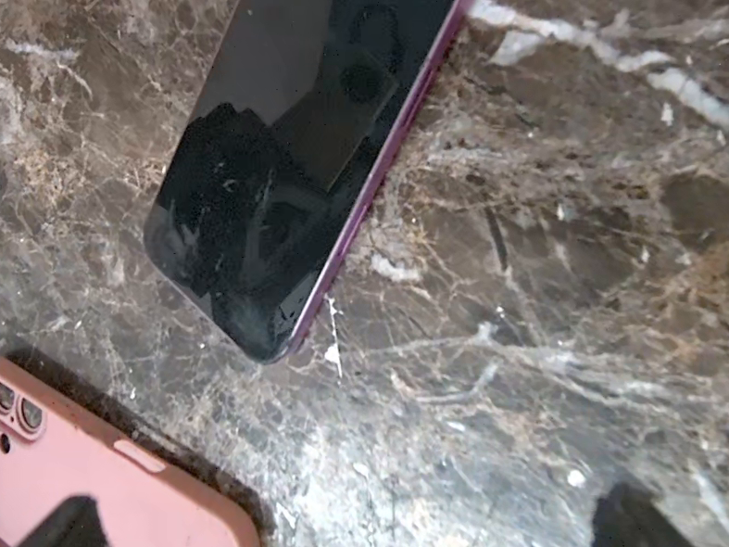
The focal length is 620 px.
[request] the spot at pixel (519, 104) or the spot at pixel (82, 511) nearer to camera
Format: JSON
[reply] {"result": "spot at pixel (82, 511)"}
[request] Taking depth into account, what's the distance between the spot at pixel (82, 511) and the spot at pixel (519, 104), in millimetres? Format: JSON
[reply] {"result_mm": 131}
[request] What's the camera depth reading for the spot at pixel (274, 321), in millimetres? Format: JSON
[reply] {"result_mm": 200}
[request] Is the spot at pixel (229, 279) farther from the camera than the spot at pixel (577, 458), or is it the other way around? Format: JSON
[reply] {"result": "spot at pixel (229, 279)"}
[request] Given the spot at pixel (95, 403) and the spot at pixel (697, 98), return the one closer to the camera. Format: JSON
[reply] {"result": "spot at pixel (697, 98)"}
